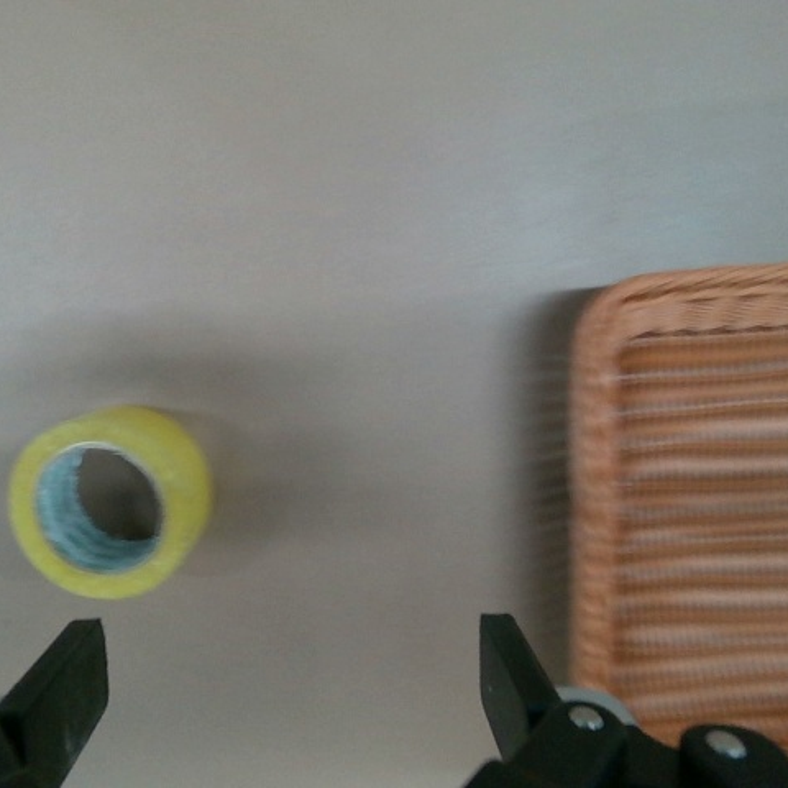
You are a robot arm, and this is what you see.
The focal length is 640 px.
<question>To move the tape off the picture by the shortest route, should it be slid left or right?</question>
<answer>left</answer>
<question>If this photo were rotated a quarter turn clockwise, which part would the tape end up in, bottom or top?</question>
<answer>top</answer>
